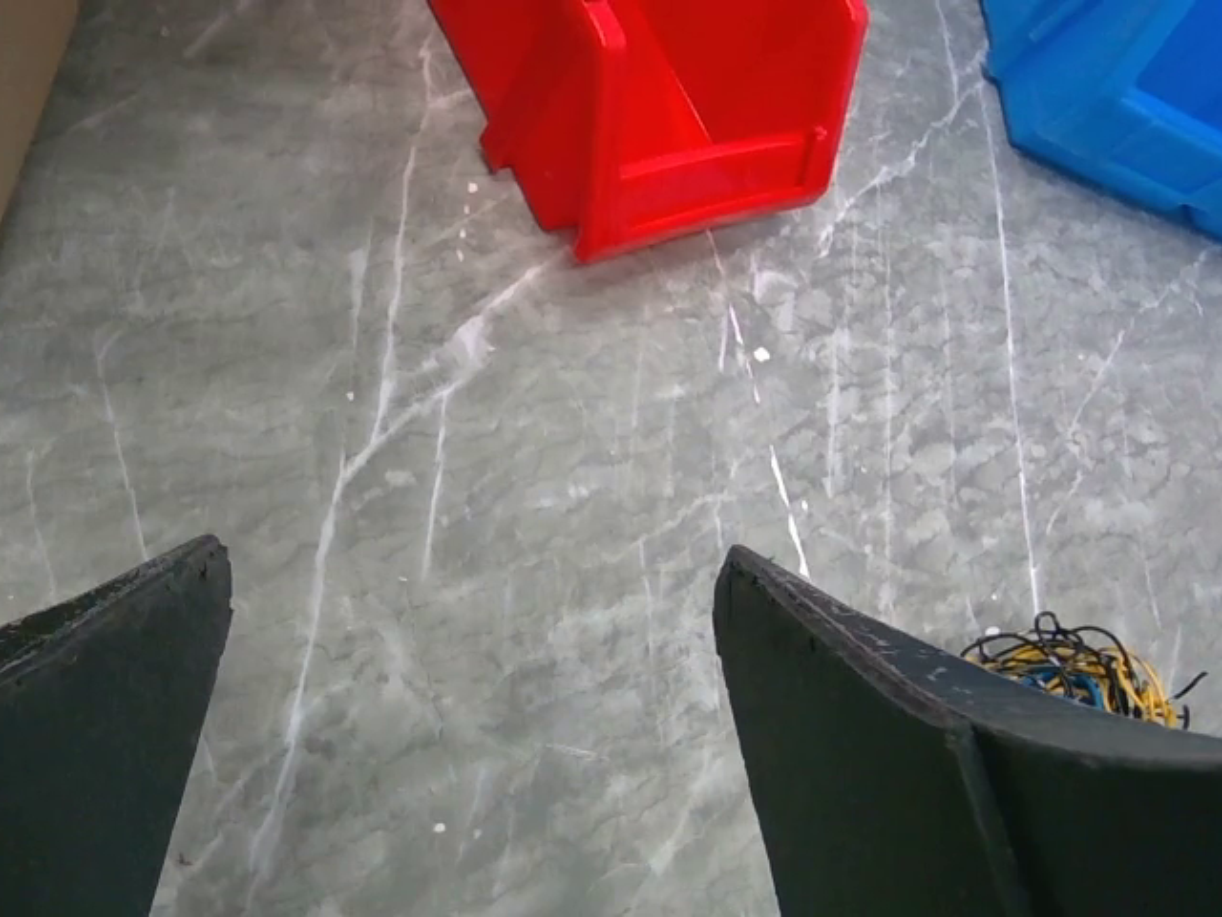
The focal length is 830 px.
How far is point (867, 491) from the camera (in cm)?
32.2
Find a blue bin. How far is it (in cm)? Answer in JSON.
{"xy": [1158, 134], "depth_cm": 40.5}
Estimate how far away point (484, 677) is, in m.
0.241
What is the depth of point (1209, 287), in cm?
47.6
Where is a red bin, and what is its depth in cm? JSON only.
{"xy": [661, 104], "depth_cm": 34.3}
